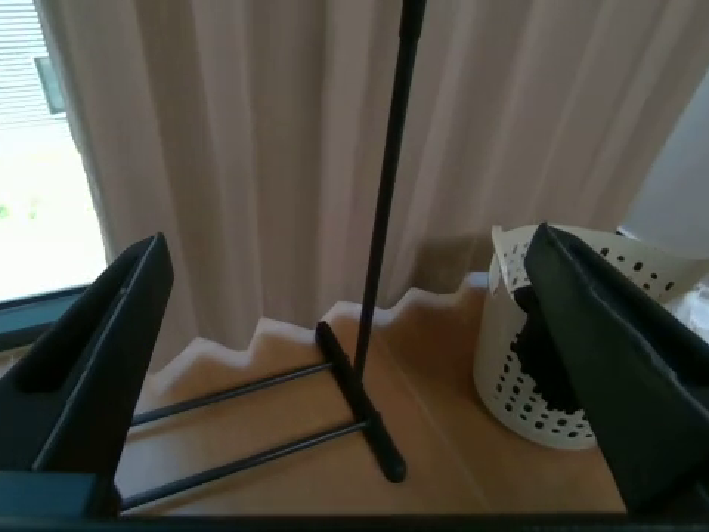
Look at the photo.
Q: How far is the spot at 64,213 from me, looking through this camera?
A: 100.9 centimetres
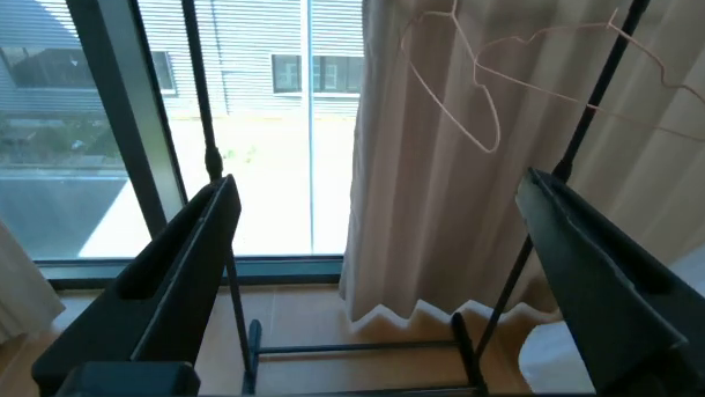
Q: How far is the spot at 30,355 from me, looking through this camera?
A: 129.5 centimetres
